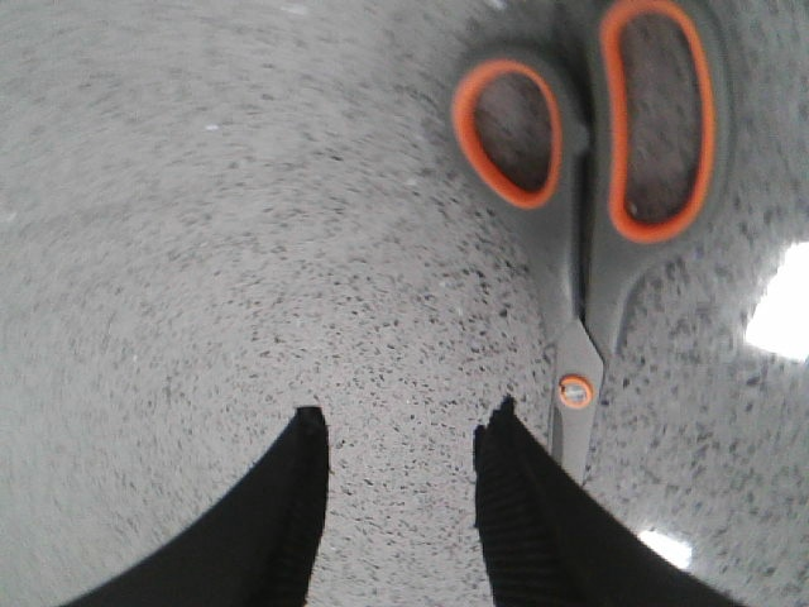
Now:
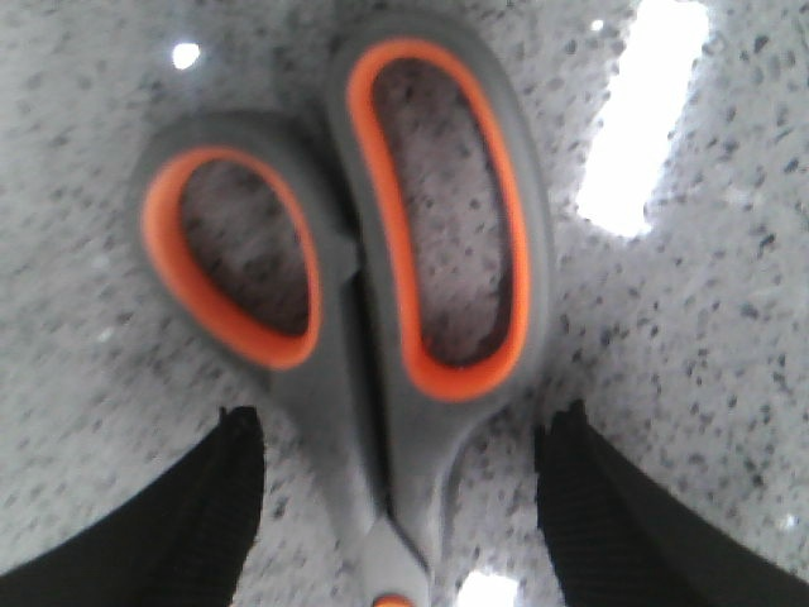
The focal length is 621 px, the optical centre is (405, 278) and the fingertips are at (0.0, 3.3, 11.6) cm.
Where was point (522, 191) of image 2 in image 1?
[716, 106]
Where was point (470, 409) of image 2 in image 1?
[652, 251]
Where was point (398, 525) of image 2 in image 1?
[587, 326]
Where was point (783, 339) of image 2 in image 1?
out of view
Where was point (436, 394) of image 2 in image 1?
[629, 237]
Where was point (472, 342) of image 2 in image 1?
[661, 207]
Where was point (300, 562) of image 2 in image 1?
[513, 350]
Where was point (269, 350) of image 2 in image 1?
[517, 200]
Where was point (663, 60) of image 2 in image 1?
out of view
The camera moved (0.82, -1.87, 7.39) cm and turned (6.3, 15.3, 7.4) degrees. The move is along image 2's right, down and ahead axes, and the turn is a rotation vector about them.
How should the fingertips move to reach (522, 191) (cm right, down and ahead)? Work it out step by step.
Same point in image 1: (716, 106)
Lens distortion: small, but the shift is too small to rely on once the turn is undone
Depth by eye ≈ 10.7 cm
Right of the camera = (x - centre x) × depth / focal length = (522 - 405) × 10.7 / 621 = 2.0 cm
Down from the camera = (y - centre y) × depth / focal length = (191 - 278) × 10.7 / 621 = -1.5 cm
Offset = (right, down, depth) - fingertips = (2.0, -1.5, 10.7) - (0.0, 3.3, 11.6) = (2.0, -4.8, -0.9) cm
Would closing now pinch that exact spot? no
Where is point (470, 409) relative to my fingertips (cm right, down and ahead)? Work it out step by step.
Same point in image 1: (652, 251)
Lens distortion: small
Corrected for the turn = (652, 251) rotated by (-6.3, -15.3, -7.4) degrees = (474, 300)
Disparity in y = 300 - 409 = -109 px
Pixels from centre = 300 - 278 = 22 px
Depth = (focal length × move down - pixels from centre × move ahead) / disparity = (621 × (-1.87) - 22 × 7.39) / (-109) = (-1161.27 - 162.58) / (-109) = -1323.85 / (-109) = 12.1 cm
Right of the camera = (x - centre x) × depth / focal length = (470 - 405) × 12.1 / 621 = 1.3 cm
Down from the camera = (y - centre y) × depth / focal length = (409 - 278) × 12.1 / 621 = 2.6 cm
Offset = (right, down, depth) - fingertips = (1.3, 2.6, 12.1) - (0.0, 3.3, 11.6) = (1.3, -0.7, 0.5) cm
Would closing now pinch that exact spot? maybe
